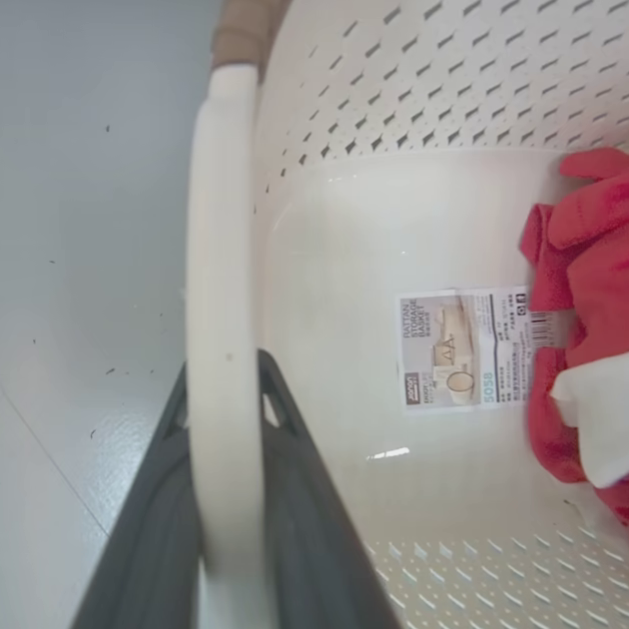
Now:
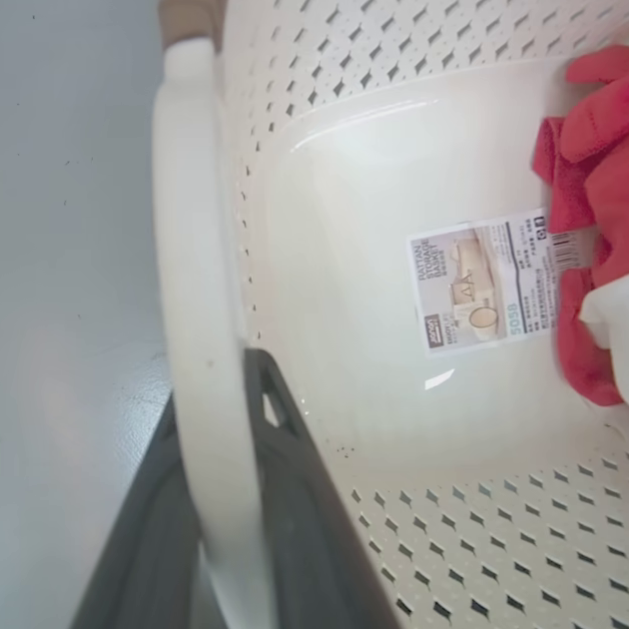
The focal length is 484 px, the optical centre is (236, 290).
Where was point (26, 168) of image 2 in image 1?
[55, 177]
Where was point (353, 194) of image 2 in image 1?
[351, 246]
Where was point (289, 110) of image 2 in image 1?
[301, 159]
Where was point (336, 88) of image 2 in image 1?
[348, 146]
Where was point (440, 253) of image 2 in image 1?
[426, 314]
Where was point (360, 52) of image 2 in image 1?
[376, 117]
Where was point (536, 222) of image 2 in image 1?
[518, 298]
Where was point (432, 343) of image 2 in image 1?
[410, 400]
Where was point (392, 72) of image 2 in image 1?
[401, 140]
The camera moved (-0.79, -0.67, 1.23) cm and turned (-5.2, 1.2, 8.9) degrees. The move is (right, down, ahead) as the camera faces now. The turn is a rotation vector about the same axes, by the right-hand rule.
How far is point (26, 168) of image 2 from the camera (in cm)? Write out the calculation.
In image 1: (55, 177)
Lens distortion: small
With the camera's turn undone = (55, 177) rotated by (5.2, -1.2, -8.9) degrees = (20, 160)
Disparity in y = 160 - 168 = -8 px, too small to triangulate
Estimated depth ≈ 20.2 cm
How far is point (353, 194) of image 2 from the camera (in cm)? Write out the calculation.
In image 1: (351, 246)
Lens distortion: small
With the camera's turn undone = (351, 246) rotated by (5.2, -1.2, -8.9) degrees = (330, 185)
Disparity in x = 330 - 353 = -23 px
Pixels from centre = 330 - 236 = 94 px
Depth = (focal length * move right - pixels from centre * move ahead) / disparity = (484 * (-0.79) - 94 * 1.23) / (-23) = (-382.36 - 115.62) / (-23) = -497.98 / (-23) = 21.7 cm
